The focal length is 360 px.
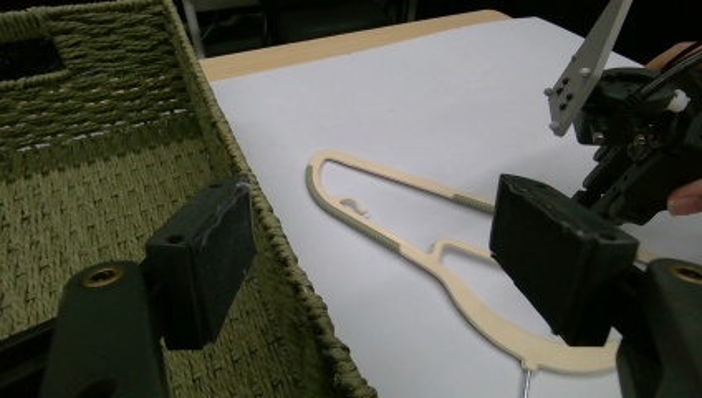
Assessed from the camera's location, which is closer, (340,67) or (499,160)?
(499,160)

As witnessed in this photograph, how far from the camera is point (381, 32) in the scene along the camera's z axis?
1.854 ft

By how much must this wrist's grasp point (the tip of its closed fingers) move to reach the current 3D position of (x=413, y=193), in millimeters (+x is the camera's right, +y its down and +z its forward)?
(52, -1, 220)

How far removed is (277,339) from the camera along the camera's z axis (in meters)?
0.22

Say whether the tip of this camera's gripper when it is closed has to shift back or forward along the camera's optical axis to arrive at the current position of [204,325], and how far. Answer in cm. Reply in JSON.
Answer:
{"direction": "back", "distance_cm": 3.4}

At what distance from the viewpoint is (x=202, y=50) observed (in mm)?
1623

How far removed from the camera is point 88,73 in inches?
12.12

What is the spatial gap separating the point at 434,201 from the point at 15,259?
0.32 m

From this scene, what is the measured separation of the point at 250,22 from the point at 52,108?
6.526ft

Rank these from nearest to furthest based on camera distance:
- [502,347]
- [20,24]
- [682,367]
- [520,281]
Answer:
[682,367] → [520,281] → [502,347] → [20,24]

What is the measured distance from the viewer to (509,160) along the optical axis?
371mm

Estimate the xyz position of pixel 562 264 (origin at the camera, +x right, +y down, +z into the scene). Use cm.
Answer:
(4.6, 1.4, 7.8)

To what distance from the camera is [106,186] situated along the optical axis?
0.993 ft

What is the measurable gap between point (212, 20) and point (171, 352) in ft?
6.80

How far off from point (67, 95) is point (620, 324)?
15.78 inches

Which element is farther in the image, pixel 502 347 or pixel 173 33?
pixel 173 33

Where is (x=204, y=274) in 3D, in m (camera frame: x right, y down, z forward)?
(-0.030, 0.015, 0.073)

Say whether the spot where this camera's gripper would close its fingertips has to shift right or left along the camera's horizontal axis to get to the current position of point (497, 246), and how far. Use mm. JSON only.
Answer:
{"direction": "right", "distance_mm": 38}

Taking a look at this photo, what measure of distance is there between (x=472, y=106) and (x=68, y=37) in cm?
40.1

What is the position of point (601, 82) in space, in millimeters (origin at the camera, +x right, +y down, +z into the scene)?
(150, -70, 213)

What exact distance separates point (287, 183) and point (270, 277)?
0.526 ft

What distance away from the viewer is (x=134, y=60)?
31.8cm

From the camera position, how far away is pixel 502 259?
0.333 ft

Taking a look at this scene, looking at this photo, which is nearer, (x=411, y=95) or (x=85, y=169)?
(x=85, y=169)

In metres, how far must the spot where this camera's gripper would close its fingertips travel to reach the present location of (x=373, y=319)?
0.16

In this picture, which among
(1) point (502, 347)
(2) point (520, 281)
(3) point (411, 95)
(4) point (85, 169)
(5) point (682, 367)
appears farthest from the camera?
(3) point (411, 95)

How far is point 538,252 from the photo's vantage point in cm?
8.6
